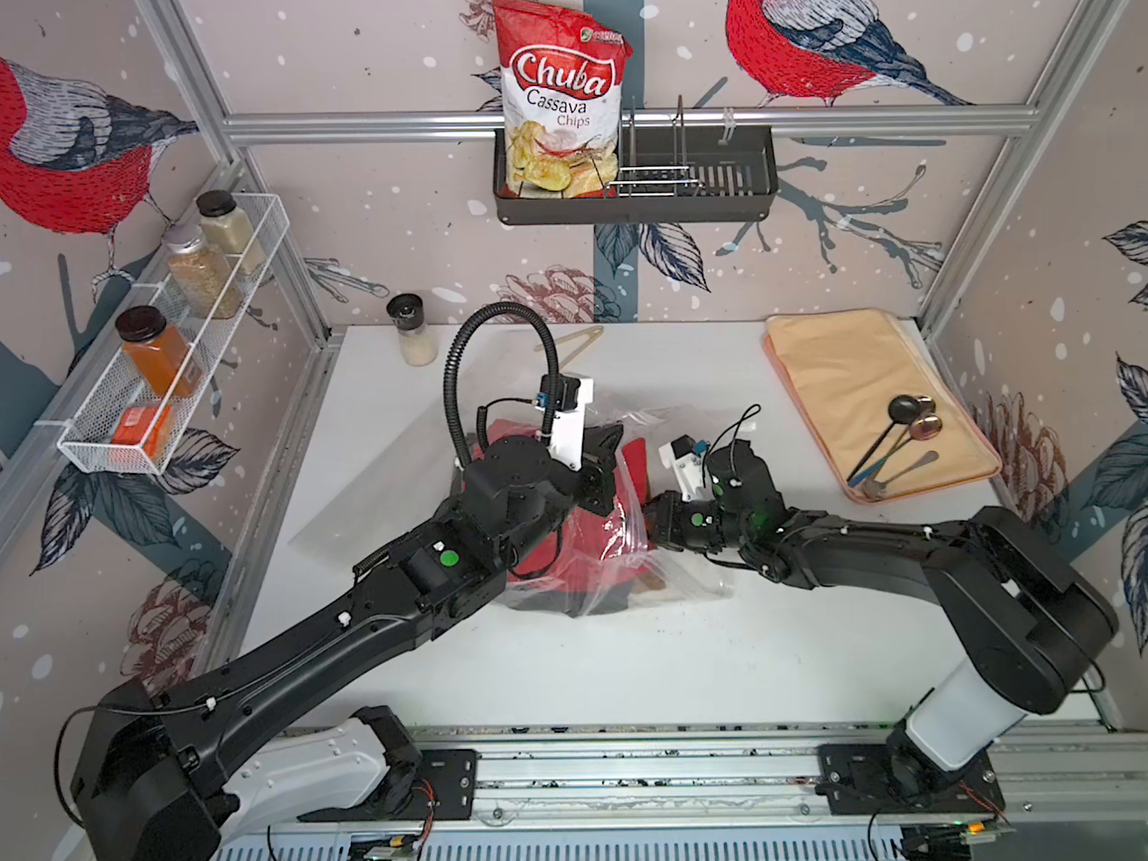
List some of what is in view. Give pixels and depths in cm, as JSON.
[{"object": "aluminium base rail", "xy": [790, 806], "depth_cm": 73.9}]
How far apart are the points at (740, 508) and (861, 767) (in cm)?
34.7
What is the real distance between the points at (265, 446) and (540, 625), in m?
0.607
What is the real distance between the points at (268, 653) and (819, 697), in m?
0.677
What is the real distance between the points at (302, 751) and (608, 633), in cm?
41.3
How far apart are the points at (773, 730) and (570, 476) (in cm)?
45.5
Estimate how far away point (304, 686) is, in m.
0.447
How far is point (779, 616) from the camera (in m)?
0.880
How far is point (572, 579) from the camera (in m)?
0.809
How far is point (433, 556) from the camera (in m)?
0.538
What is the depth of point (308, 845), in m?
0.714
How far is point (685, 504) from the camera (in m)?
0.813
